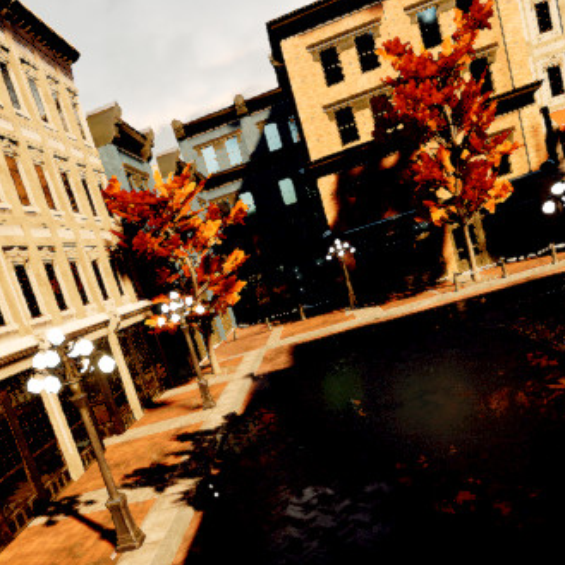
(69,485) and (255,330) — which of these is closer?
(69,485)

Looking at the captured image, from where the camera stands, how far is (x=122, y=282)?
20779 millimetres

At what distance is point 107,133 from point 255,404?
516 inches

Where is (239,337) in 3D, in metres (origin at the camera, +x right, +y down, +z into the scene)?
(-2.75, 3.51, 33.47)

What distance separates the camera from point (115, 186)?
21.4m

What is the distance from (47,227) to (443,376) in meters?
11.5

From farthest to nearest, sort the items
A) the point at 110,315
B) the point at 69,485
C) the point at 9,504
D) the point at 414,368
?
1. the point at 110,315
2. the point at 414,368
3. the point at 69,485
4. the point at 9,504

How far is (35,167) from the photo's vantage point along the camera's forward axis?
649 inches

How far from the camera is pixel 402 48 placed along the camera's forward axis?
82.0 feet

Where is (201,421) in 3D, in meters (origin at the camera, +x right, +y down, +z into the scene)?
(-2.32, 3.98, 15.03)

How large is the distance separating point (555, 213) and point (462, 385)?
69.8 ft

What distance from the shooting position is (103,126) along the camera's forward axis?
885 inches

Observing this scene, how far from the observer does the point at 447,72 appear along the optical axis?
26297 mm

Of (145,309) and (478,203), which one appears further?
(478,203)

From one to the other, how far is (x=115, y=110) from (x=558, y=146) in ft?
72.4

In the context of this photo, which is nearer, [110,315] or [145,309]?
[110,315]

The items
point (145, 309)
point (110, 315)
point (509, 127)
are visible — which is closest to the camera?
point (110, 315)

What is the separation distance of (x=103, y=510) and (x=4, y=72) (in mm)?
13287

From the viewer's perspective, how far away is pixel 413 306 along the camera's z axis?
25148 millimetres

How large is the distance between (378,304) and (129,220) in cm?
1328

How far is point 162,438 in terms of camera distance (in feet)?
47.0

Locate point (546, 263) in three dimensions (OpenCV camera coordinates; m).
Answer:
(11.36, -0.53, 26.14)

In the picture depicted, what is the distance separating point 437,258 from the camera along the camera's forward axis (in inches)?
1233
